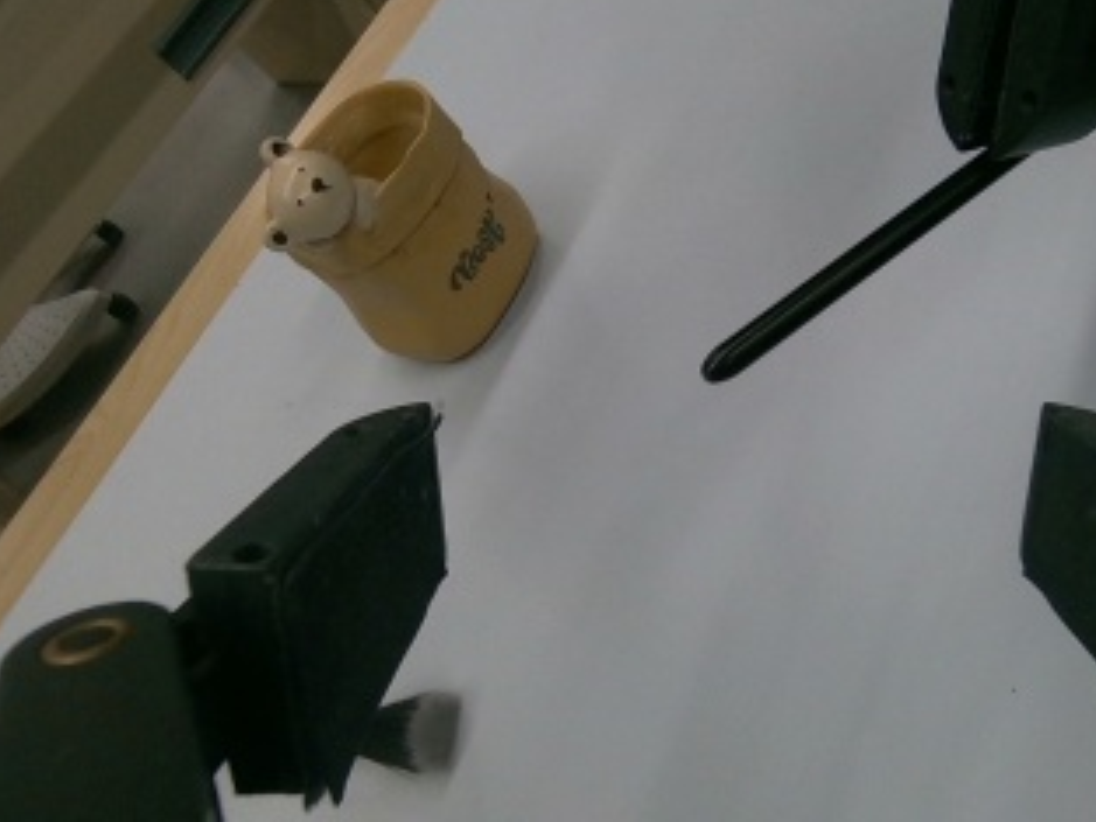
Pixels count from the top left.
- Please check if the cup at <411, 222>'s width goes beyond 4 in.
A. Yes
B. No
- B
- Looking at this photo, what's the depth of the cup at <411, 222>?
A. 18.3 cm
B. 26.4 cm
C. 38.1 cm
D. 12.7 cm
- B
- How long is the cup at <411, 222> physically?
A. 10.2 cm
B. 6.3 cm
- A
